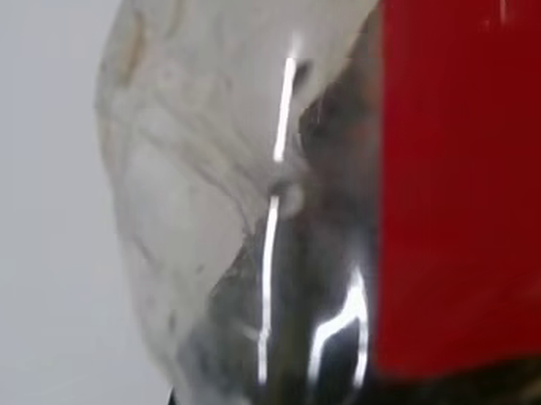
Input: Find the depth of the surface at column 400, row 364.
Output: approximately 6.6 cm
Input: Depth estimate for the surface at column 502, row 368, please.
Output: approximately 6.2 cm
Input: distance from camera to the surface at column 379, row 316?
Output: approximately 7.9 cm
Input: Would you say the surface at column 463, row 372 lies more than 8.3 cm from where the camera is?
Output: no
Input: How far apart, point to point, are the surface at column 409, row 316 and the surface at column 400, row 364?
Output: approximately 1.7 cm
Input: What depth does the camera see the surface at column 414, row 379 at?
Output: approximately 6.3 cm
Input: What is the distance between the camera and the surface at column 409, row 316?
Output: approximately 8.2 cm
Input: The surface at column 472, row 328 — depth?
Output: approximately 7.9 cm
